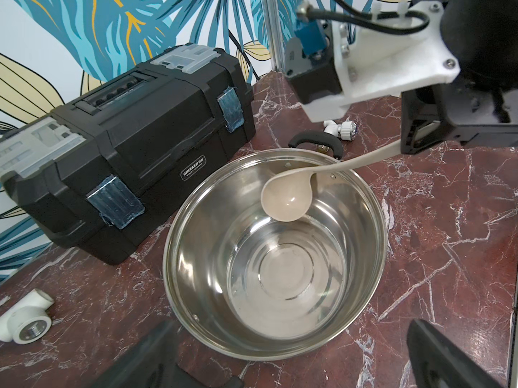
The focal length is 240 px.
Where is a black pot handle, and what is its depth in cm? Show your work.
Position in the image: (317, 137)
Endpoints: (294, 136), (343, 148)
Apparent size = √((343 − 294)² + (148 − 136)²) = 50 px
True size ≈ 8.0 cm
Distance from the camera = focal length × true size / apparent size = 240 × 8.0 / 50 = 38.4 cm
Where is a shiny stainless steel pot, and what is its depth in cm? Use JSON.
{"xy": [269, 284], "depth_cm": 36.6}
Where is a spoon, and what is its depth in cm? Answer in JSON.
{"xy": [286, 193], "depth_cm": 38.5}
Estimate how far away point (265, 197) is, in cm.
37.1
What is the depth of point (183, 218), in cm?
31.6
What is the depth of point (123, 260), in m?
0.414
